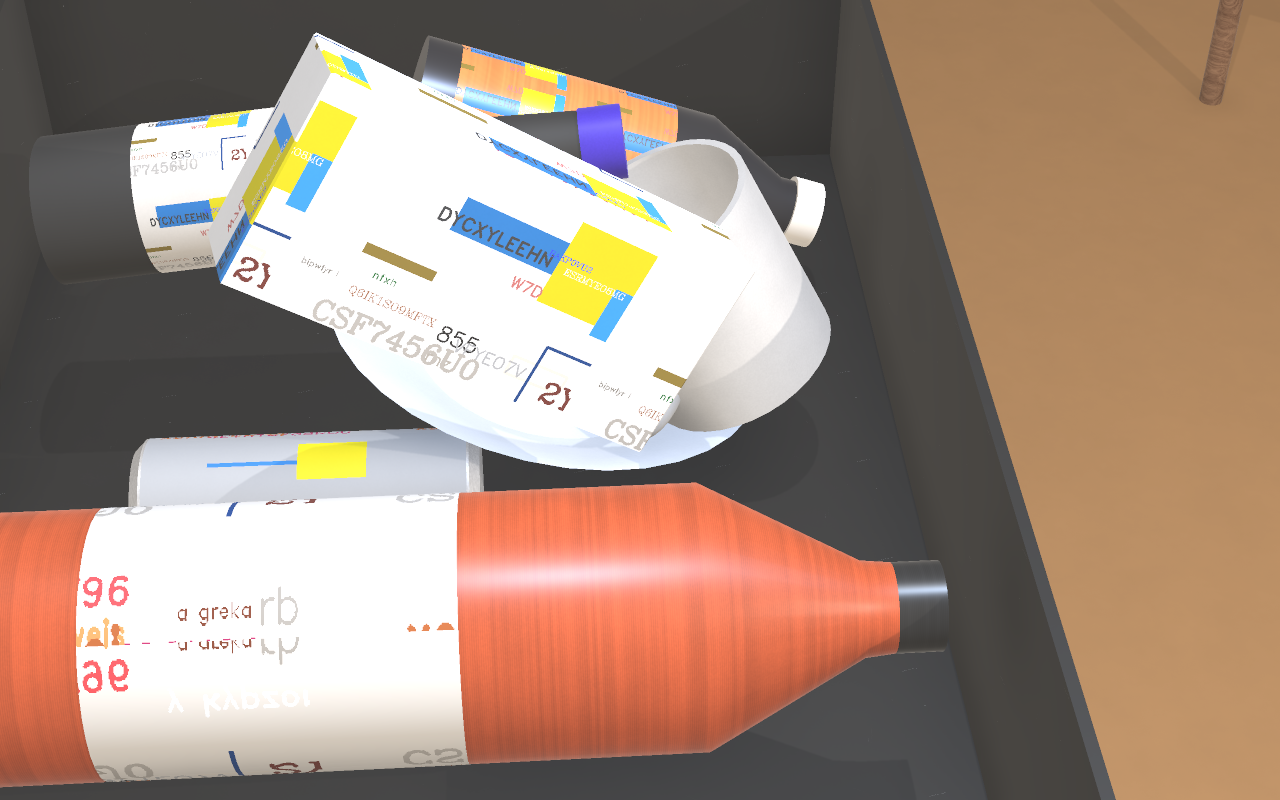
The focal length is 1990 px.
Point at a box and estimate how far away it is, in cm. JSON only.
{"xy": [473, 248], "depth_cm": 67.0}
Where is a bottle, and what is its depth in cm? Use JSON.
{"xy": [423, 630], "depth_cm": 60.5}
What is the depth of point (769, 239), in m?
0.773
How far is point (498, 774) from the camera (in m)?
0.714
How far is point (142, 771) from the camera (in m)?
0.622
